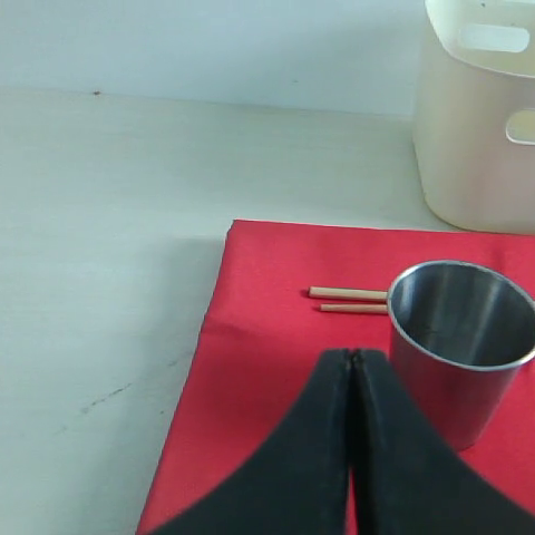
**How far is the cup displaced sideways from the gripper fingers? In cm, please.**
The left/right gap between the gripper fingers and the cup measures 6 centimetres to the right.

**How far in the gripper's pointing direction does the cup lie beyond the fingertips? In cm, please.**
The remaining forward travel before the fingers are even with the cup is 17 centimetres.

